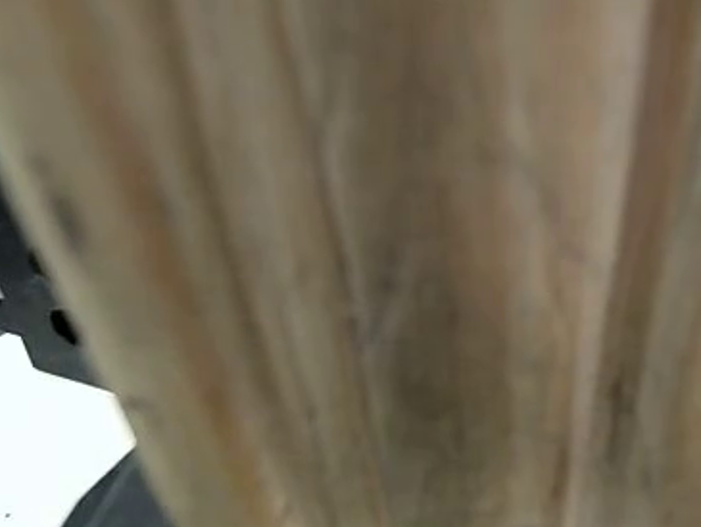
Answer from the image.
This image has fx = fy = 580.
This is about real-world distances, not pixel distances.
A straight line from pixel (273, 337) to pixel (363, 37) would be 35 mm long.
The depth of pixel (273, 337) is 71 mm.
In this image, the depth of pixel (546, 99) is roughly 60 mm.
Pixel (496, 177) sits 64 mm from the camera.
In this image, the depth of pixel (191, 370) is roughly 75 mm.
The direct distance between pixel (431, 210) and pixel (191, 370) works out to 35 mm.
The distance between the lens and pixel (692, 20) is 56 mm.
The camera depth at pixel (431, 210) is 66 mm.
